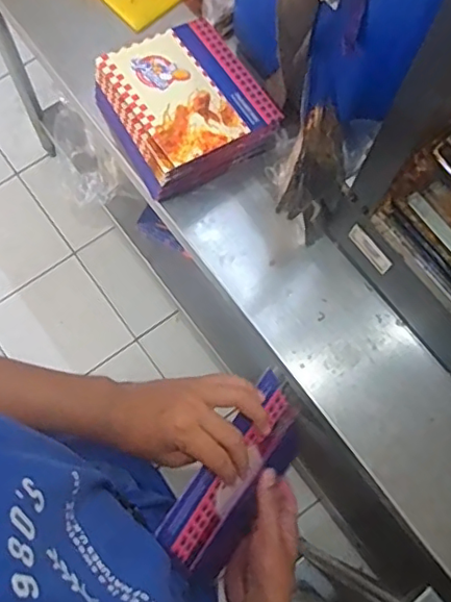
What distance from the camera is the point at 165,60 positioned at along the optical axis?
0.737 metres

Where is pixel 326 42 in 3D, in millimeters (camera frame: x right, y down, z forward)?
(102, -262, 623)

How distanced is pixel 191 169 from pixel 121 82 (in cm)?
13.1

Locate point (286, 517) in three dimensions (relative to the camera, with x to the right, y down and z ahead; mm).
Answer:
(61, 216, 580)

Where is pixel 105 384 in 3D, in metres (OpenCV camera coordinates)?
(-0.101, 0.071, 0.496)

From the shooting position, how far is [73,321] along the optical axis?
156.5 centimetres

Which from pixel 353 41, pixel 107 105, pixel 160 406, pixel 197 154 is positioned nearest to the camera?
pixel 160 406

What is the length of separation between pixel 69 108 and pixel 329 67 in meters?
1.036

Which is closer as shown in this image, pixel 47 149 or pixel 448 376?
pixel 448 376

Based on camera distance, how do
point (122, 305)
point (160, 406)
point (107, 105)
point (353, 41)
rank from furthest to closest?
point (122, 305) > point (107, 105) > point (353, 41) > point (160, 406)

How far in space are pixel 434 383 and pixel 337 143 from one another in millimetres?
306

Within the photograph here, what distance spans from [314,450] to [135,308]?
23.23 inches

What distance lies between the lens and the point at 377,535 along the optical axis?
52.32 inches

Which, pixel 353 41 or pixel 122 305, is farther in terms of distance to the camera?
pixel 122 305

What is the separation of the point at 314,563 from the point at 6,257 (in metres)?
1.116

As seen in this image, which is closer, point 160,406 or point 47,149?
point 160,406

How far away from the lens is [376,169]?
581 mm

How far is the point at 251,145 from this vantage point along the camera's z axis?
2.472 feet

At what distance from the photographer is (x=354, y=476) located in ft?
4.646

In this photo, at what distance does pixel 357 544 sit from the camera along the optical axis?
134.5cm

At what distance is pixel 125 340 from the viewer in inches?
60.98

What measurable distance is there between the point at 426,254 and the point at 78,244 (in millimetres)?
1202

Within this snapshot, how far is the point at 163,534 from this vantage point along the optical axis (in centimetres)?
45.1
